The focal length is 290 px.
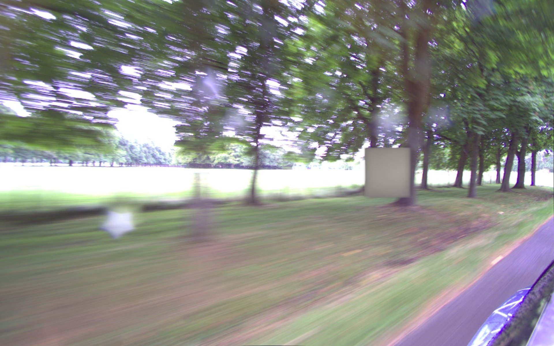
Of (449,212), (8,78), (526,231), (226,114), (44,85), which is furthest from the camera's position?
(226,114)

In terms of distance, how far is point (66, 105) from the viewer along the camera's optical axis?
28.0 ft

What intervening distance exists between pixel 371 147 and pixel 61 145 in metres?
16.6

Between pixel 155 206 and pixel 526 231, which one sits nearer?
pixel 526 231

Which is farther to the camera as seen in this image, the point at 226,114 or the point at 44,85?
the point at 226,114

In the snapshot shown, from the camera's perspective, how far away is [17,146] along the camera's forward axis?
34.6 ft

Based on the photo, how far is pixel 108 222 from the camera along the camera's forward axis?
812 centimetres

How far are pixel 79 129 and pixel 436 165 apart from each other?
35.4 meters

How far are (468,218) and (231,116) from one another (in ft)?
40.9

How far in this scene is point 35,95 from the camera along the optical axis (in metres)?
9.21

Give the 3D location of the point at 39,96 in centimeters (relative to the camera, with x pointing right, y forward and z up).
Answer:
(-777, 953, 236)

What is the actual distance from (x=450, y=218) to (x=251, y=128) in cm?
902

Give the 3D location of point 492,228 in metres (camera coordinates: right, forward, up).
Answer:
(7.53, 9.86, -1.95)

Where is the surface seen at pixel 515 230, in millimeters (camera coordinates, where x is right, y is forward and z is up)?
(6117, 7242, -1490)

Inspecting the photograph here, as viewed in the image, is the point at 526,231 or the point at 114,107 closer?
the point at 526,231

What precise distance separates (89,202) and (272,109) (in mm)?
8759

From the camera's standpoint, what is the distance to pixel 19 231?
7.09 m

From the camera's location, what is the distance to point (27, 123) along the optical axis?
30.6 feet

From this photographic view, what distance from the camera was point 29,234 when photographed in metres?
6.85

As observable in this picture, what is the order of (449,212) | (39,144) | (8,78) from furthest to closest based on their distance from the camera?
(449,212) > (39,144) > (8,78)

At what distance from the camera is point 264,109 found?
12341 millimetres

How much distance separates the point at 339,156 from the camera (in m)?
22.0

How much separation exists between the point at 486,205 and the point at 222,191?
43.8ft
